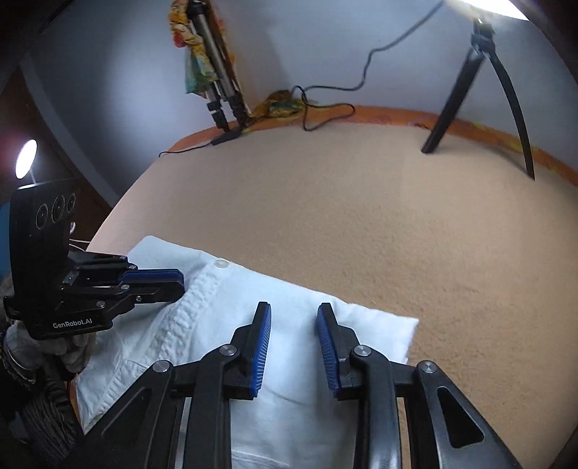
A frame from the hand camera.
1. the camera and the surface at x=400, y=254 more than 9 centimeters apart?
Yes
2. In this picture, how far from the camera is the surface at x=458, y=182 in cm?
Around 17.0 centimeters
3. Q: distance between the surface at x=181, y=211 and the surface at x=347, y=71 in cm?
Around 34.1 centimeters
